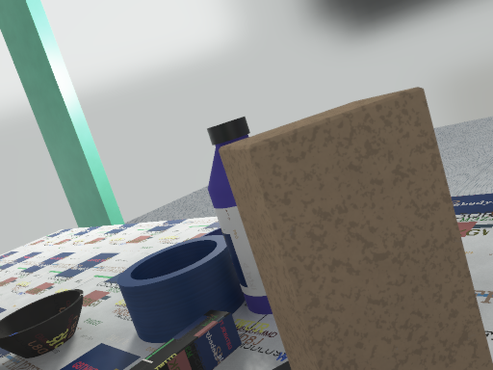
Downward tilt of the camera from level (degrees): 9
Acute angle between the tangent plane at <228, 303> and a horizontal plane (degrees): 90
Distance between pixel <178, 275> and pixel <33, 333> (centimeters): 15
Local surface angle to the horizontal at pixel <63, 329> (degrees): 57
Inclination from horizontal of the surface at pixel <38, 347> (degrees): 55
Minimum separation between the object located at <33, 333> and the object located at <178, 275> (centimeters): 5
